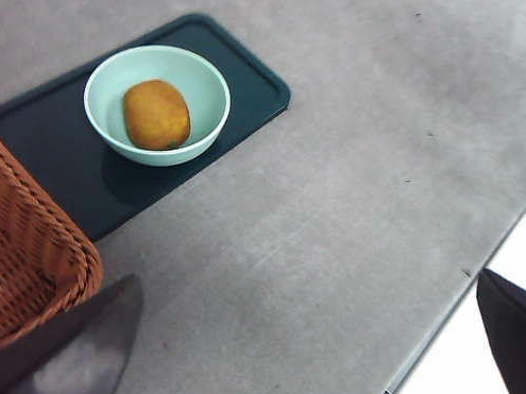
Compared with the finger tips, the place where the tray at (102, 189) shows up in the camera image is higher.
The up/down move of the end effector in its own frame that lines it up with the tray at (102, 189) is 95 mm down.
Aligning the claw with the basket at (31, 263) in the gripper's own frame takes 216 mm left and 127 mm down.
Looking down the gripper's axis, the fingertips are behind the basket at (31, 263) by 219 mm.
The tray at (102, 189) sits 357 mm from the gripper's fingertips.
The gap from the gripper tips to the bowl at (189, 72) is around 384 mm.
